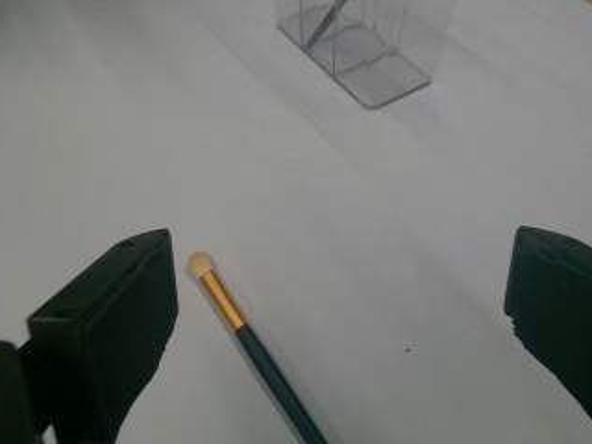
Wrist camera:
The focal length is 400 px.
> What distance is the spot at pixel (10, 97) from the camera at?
around 287 millimeters
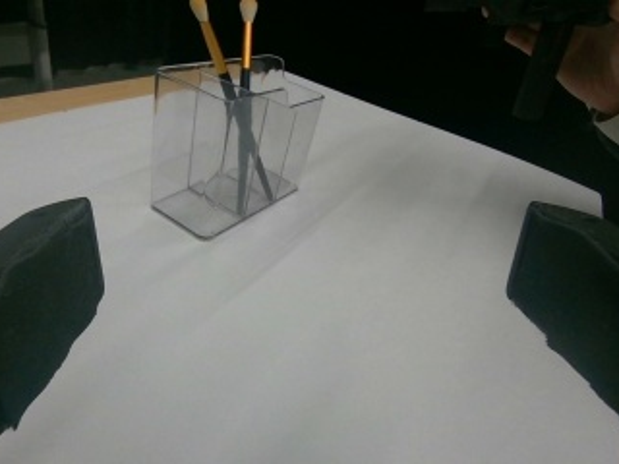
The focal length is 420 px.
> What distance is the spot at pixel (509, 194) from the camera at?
around 497 millimeters
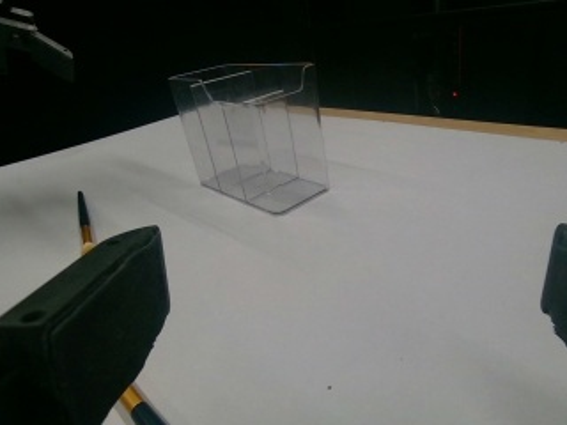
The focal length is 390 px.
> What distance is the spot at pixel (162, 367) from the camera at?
around 186 millimeters
